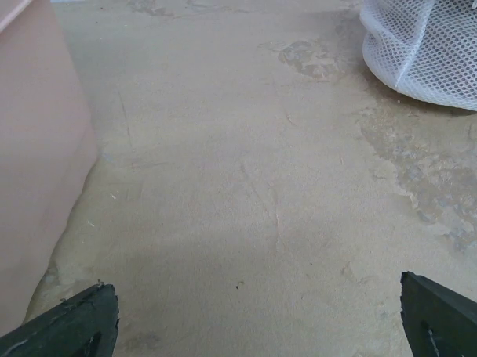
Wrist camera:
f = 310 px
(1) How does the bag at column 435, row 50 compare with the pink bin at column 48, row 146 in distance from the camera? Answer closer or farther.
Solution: farther
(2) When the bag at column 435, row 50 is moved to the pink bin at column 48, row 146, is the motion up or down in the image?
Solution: down
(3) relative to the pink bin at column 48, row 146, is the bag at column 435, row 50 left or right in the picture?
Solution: right
